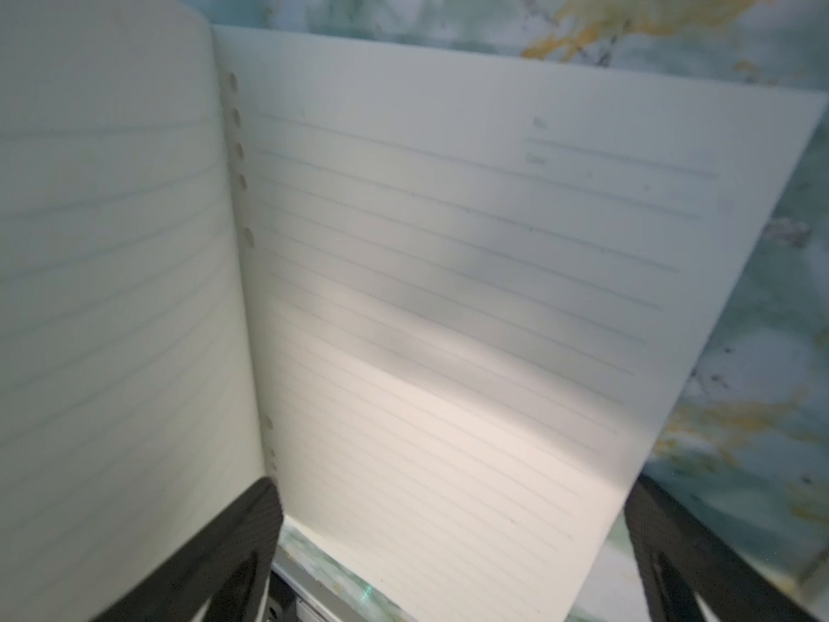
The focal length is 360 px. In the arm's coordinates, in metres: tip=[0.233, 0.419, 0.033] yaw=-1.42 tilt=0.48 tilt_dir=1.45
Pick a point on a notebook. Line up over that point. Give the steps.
Notebook: pixel (365, 270)
Going straight down, the gripper lands at: (471, 441)
Offset right in the image ~ -0.035 m
Offset up in the image ~ 0.049 m
Image right, in the arm's axes = (cos(yaw), sin(yaw)) = (cos(-1.42), sin(-1.42)) = (0.150, -0.989)
Image up, in the arm's axes = (-sin(yaw), cos(yaw)) = (0.989, 0.150)
Move = offset right * image right + offset up * image up = -0.035 * (0.150, -0.989) + 0.049 * (0.989, 0.150) = (0.043, 0.042) m
Goal = tip + move = (0.233, 0.419) + (0.043, 0.042) = (0.276, 0.461) m
Distance to move = sqrt(0.043**2 + 0.042**2) = 0.060 m
Lined up before moving (within 0.02 m)? 0.060 >= 0.02, so no
